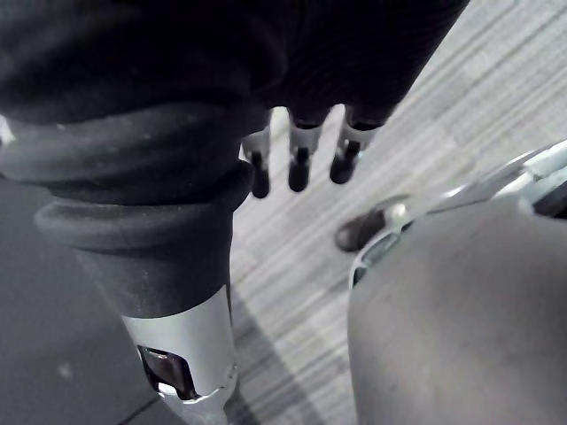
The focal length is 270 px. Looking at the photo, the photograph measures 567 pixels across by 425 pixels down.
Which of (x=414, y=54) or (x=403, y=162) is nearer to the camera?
(x=414, y=54)

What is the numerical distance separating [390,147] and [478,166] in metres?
0.150

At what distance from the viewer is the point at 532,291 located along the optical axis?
0.094 metres

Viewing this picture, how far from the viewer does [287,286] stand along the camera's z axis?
0.611 meters

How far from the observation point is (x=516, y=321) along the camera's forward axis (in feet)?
0.298

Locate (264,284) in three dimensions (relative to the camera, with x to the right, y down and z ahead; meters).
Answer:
(-0.029, 0.142, 0.628)

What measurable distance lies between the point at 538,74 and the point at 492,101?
3.10 inches

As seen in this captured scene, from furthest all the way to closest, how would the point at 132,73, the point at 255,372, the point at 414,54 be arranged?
the point at 255,372, the point at 414,54, the point at 132,73

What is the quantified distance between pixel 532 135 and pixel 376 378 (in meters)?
0.543

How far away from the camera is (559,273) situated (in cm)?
9.2

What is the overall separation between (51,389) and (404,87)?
38.1 cm

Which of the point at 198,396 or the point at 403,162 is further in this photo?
the point at 403,162

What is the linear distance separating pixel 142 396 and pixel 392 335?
0.340m

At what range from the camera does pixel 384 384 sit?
0.112 m

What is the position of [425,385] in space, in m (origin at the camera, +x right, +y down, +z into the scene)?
(0.055, 0.060, 0.099)

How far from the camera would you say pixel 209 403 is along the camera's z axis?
8.2 centimetres

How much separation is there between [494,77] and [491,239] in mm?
501

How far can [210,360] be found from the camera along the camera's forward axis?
0.249 feet

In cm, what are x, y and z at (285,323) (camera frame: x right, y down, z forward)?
(2.0, 22.8, 61.5)

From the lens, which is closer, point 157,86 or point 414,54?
point 157,86

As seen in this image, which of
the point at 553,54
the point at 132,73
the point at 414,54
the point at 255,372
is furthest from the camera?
the point at 255,372

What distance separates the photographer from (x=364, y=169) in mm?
526

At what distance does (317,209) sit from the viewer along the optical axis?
0.581 m
